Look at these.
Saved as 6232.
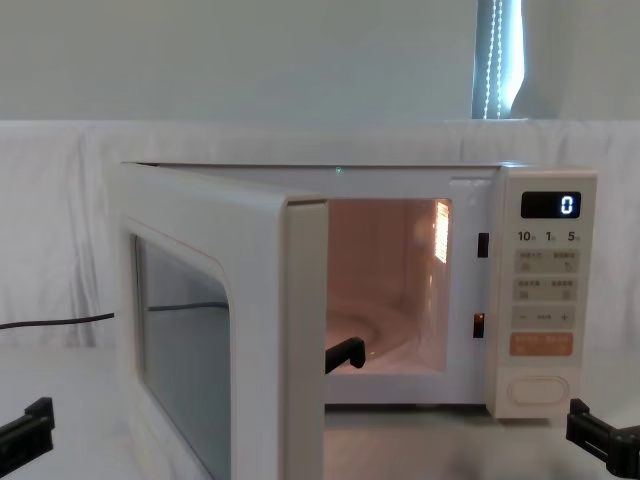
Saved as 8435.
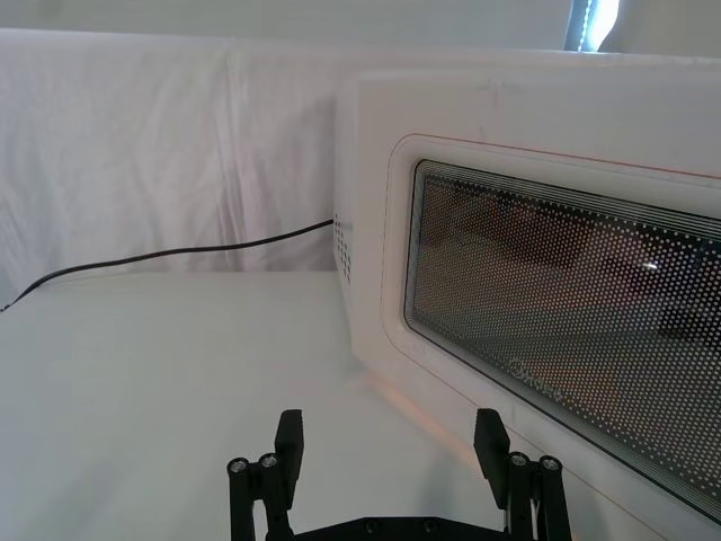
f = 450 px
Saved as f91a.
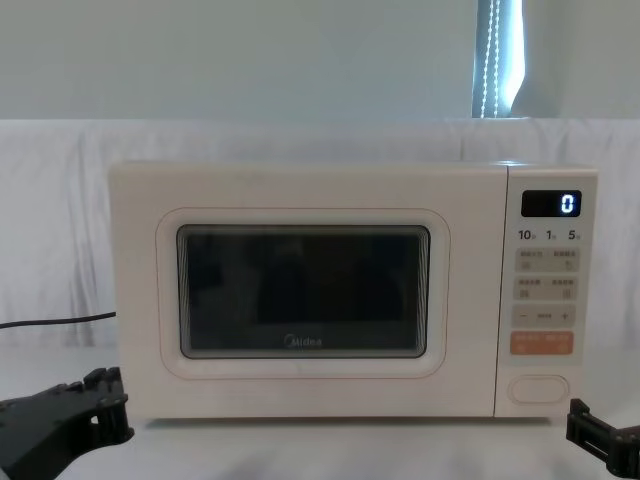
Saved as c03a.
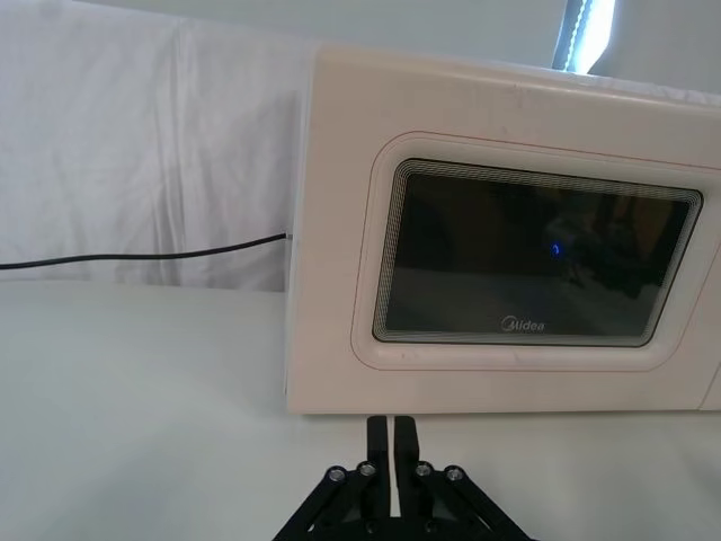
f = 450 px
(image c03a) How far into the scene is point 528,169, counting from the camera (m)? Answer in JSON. {"answer_m": 0.276}
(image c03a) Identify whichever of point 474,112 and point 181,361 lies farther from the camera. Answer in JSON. {"answer": "point 181,361"}
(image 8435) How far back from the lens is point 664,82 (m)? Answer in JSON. {"answer_m": 0.170}
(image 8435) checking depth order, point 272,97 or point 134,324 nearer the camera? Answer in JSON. {"answer": "point 134,324"}
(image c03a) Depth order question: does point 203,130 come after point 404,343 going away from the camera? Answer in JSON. {"answer": true}
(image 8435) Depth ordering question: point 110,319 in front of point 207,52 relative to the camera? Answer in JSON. {"answer": true}
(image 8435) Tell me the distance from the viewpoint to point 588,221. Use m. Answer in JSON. {"answer_m": 0.208}
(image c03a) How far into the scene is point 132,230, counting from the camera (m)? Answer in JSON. {"answer_m": 0.560}
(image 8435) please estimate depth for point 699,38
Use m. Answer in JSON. {"answer_m": 0.850}
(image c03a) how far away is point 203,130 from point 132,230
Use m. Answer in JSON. {"answer_m": 0.156}
